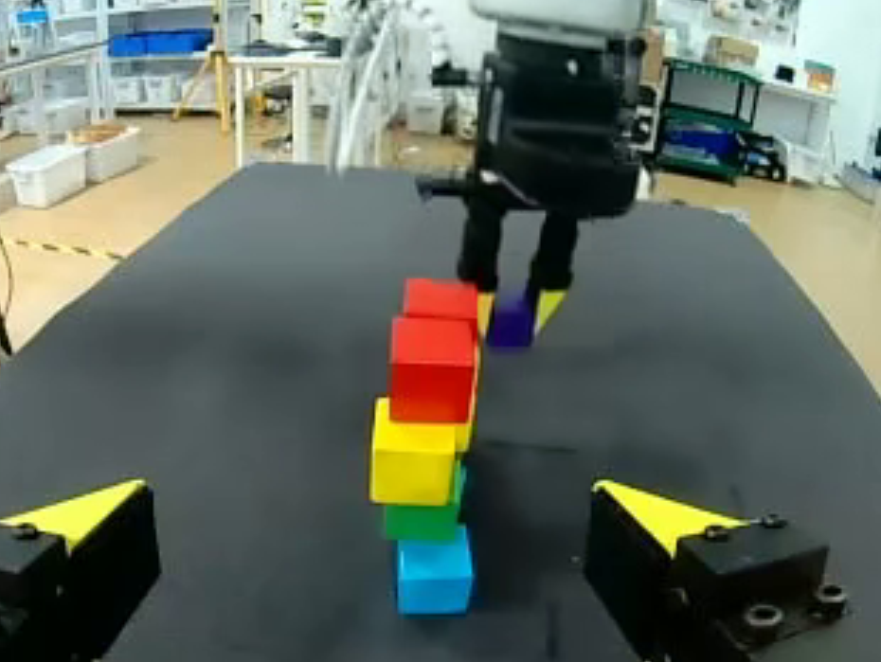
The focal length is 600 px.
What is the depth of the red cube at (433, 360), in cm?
22.9
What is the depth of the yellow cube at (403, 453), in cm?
21.7
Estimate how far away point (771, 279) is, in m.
0.549
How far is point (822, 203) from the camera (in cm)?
351.7
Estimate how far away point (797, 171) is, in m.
3.895
